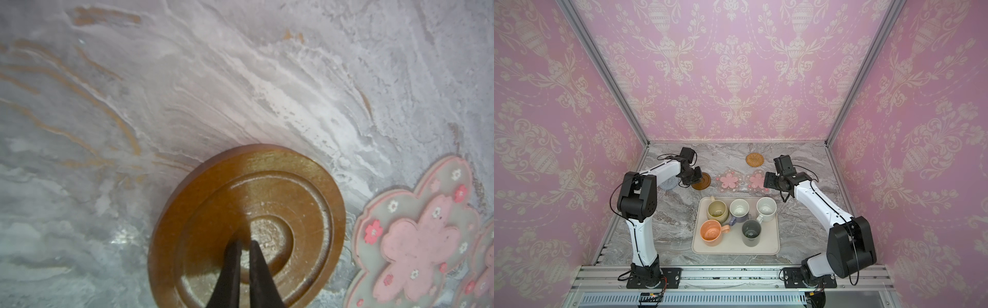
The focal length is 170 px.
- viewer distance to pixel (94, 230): 7.9 centimeters.
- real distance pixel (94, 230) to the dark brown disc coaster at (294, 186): 9.6 centimeters.
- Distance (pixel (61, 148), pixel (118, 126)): 2.3 centimeters.
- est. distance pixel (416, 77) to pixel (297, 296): 15.1 centimeters.
